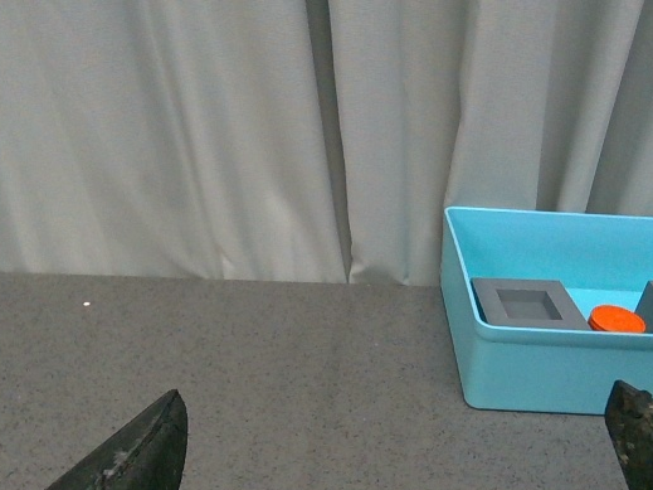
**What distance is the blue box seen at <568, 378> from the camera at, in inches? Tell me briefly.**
Depth: 17.2 inches.

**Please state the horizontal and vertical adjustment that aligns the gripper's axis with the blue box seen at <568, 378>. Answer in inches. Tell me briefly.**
Go 7.4 inches to the right and 8.0 inches down.

